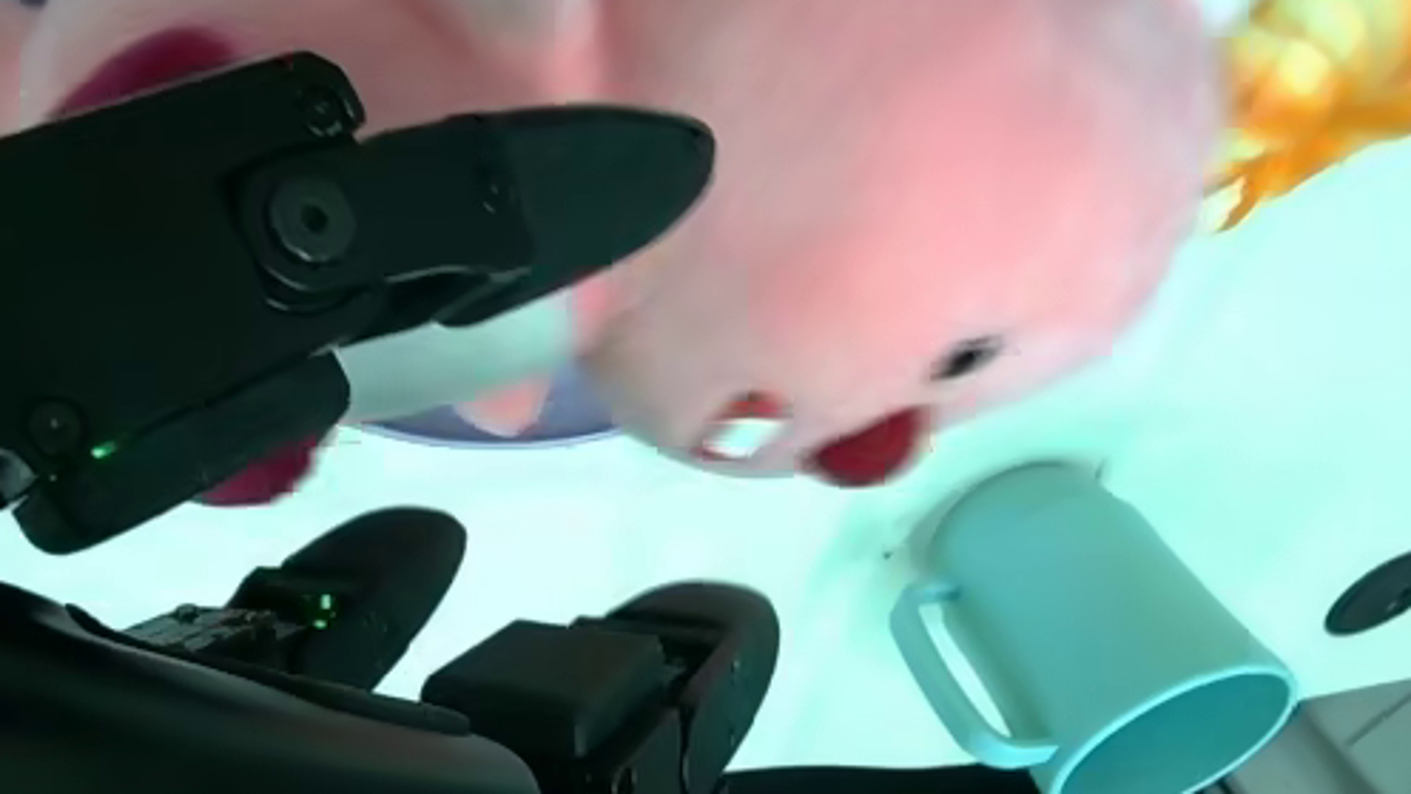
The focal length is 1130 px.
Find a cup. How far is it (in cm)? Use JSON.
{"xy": [1130, 690], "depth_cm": 30.5}
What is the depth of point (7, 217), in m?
0.07
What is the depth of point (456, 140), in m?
0.09
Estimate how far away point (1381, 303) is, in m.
0.36
